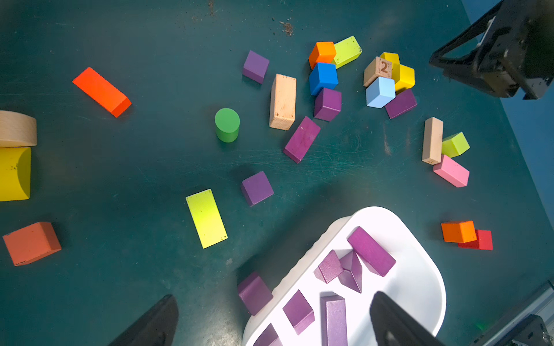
**To get to the purple cube at (254, 292), does the flat lime block at (206, 218) need to travel up or down in the frame?**
Down.

**Is the flat lime block at (206, 218) less than 40 mm wide? Return a boolean.**
True

